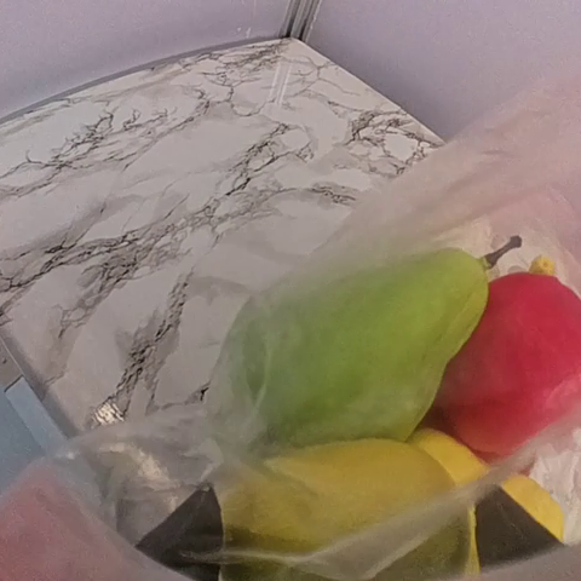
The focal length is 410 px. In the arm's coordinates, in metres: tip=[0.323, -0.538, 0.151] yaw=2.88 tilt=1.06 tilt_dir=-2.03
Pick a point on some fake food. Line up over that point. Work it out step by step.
Fake food: pixel (361, 351)
Going straight down, the gripper lands at: (267, 529)
Offset right in the image ≈ 0.006 m
Offset up in the image ≈ 0.048 m
Image right, in the arm's axes = (cos(yaw), sin(yaw)) = (cos(2.88), sin(2.88)) = (-0.966, 0.259)
Image up, in the arm's axes = (-sin(yaw), cos(yaw)) = (-0.259, -0.966)
Move = offset right × image right + offset up × image up = 0.006 × (-0.966, 0.259) + 0.048 × (-0.259, -0.966) = (-0.018, -0.045) m
New position = tip + move = (0.323, -0.538) + (-0.018, -0.045) = (0.305, -0.583) m
Distance to move = √((-0.018)² + (-0.045)²) = 0.048 m
Lined up already (within 0.02 m)? 0.048 ≥ 0.02, so no
